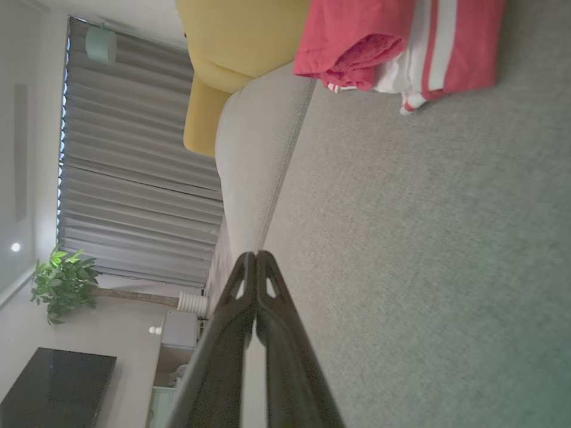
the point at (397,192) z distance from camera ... 18 centimeters.
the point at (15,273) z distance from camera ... 317 centimeters.
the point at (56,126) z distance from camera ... 306 centimeters.
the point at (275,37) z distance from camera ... 71 centimeters.
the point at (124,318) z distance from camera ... 309 centimeters.
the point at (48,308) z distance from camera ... 273 centimeters.
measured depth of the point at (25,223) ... 319 centimeters.
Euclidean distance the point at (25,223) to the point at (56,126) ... 125 centimeters.
